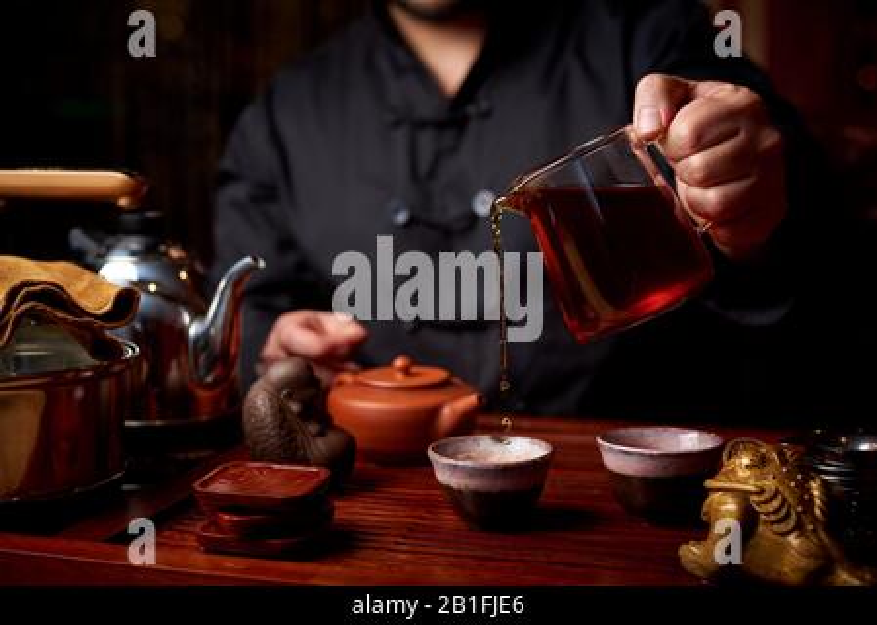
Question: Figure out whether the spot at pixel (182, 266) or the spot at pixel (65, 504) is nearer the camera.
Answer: The spot at pixel (65, 504).

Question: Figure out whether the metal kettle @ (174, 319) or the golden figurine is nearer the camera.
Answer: The golden figurine.

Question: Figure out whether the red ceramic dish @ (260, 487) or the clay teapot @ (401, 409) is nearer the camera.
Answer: The red ceramic dish.

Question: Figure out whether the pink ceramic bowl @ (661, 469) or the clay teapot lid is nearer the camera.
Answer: The pink ceramic bowl.

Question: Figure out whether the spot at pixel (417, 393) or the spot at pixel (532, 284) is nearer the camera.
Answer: The spot at pixel (417, 393).

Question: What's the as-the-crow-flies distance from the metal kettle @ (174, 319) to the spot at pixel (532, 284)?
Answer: 438 millimeters.

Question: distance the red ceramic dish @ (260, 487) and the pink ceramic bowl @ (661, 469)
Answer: 227 millimeters.

